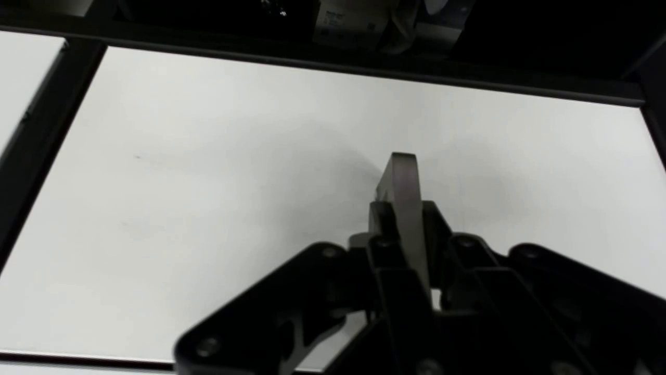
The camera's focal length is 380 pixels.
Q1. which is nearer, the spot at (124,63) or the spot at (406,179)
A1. The spot at (406,179)

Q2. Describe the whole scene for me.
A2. A black gripper reaches in from the bottom of the view with a narrow, greyish object between its jaws. Behind it is a plain white panel with a dark frame, with soft shadows on it. Beyond the top edge of the frame is a dark area where a few unclear items can be seen.

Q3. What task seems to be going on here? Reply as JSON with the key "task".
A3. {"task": "holding a flat, narrow object in a gripper over a white surface"}

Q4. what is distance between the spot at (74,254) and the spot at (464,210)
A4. 186 millimeters

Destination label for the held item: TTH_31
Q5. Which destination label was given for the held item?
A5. The destination label given for the held item is TTH_31.

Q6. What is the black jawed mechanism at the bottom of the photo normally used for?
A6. Gripping and holding objects

